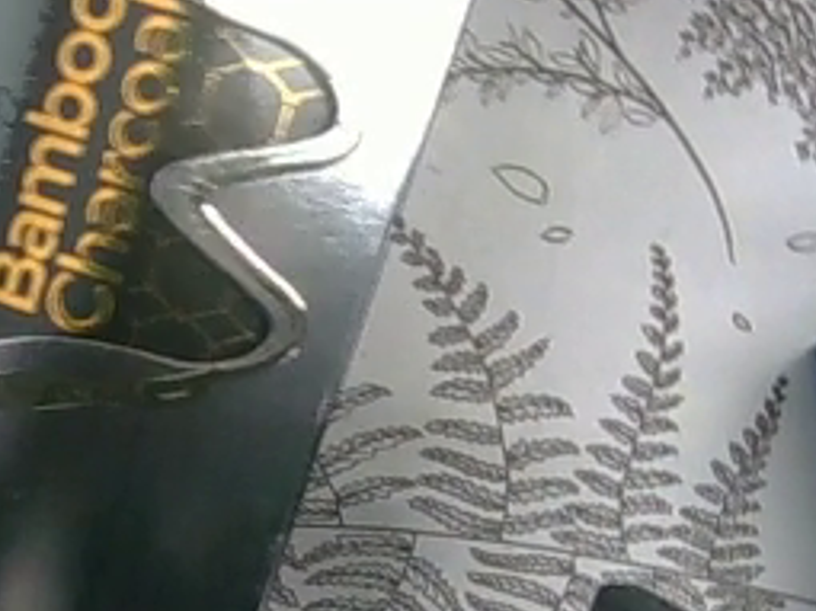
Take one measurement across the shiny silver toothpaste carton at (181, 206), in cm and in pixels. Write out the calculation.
Real size ≈ 4.3 cm
Edge pixels: (11, 155), (378, 267)
Apparent size = √((378 − 11)² + (267 − 155)²) = 384 px
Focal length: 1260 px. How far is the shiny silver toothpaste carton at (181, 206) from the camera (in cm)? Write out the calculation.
Distance from the camera = focal length × real size / apparent size = 1260 × 4.3 / 384 = 14.1 cm
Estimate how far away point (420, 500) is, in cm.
19.1
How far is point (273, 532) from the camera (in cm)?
14.7
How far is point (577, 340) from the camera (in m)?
0.187
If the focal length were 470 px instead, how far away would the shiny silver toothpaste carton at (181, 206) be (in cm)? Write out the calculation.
Distance from the camera = focal length × real size / apparent size = 470 × 4.3 / 384 = 5.3 cm
